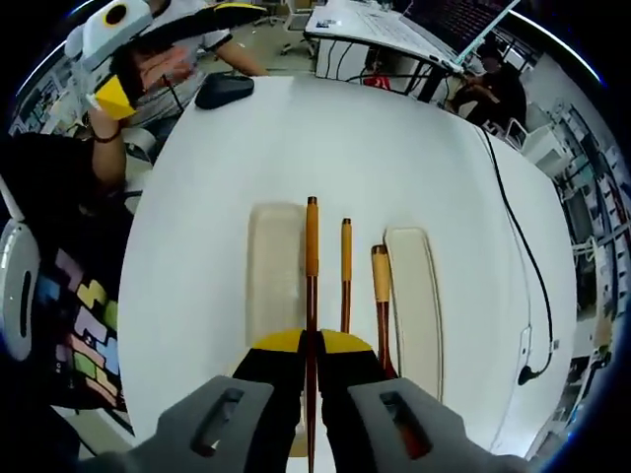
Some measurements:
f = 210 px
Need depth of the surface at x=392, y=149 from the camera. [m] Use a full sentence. From the look of it, the surface at x=392, y=149 is 0.249 metres from the camera.
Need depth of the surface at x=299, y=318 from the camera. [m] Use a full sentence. From the look of it, the surface at x=299, y=318 is 0.169 metres from the camera.
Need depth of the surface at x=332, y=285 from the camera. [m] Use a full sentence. From the look of it, the surface at x=332, y=285 is 0.183 metres from the camera.
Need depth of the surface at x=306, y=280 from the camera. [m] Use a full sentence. From the look of it, the surface at x=306, y=280 is 0.181 metres from the camera.
